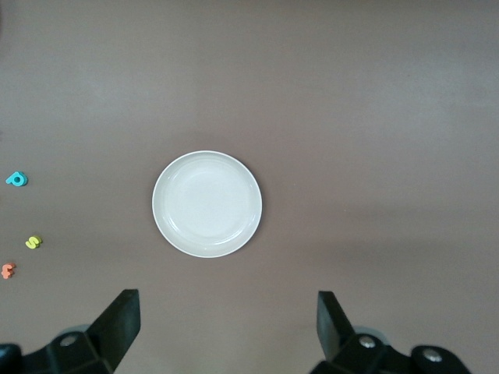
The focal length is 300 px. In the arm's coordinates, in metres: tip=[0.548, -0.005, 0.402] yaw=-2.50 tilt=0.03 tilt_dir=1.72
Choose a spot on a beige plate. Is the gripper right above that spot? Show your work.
Beige plate: at (207, 203)
Going straight down, the gripper lands at: (246, 190)
Gap right in the image ~ -0.074 m
Gap up in the image ~ -0.025 m
Image right, in the arm's axes = (cos(yaw), sin(yaw)) = (cos(-2.50), sin(-2.50)) = (-0.801, -0.598)
Image up, in the arm's axes = (-sin(yaw), cos(yaw)) = (0.598, -0.801)
Move = gap right * image right + gap up * image up = -0.074 * (-0.801, -0.598) + (-0.025) * (0.598, -0.801) = (0.044, 0.064) m
Goal = tip + move = (0.548, -0.005) + (0.044, 0.064) = (0.592, 0.059) m
Distance to move = sqrt(0.044**2 + 0.064**2) = 0.078 m
Lined up (within 0.02 m)? 0.078 >= 0.02, so no
